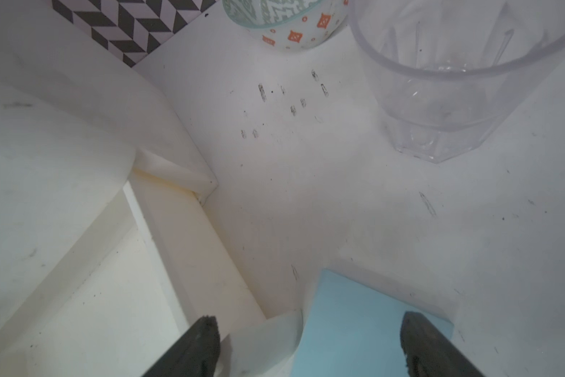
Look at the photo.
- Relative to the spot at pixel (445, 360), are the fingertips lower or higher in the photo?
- Higher
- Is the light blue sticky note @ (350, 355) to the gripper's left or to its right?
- Right
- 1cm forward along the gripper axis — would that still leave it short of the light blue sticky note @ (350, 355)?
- Yes
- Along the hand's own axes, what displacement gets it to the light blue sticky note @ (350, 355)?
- Right by 3.3cm, down by 6.2cm and forward by 2.4cm
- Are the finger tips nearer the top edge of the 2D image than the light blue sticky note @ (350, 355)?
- Yes
